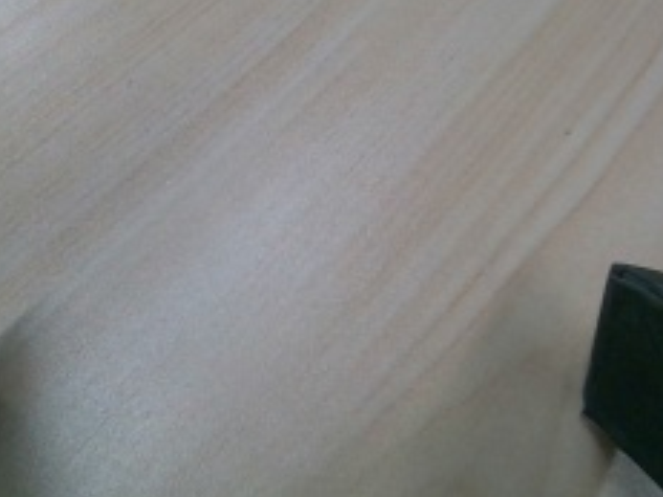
The spot at pixel (21, 294) is at a depth of ten centimetres.
From the camera's viewpoint, the farther of the spot at pixel (563, 478) and the spot at pixel (661, 380) is the spot at pixel (563, 478).
Looking through the camera, the spot at pixel (262, 360) is about ten centimetres away.
The estimated depth of the spot at pixel (276, 374) from the camera is ten centimetres.
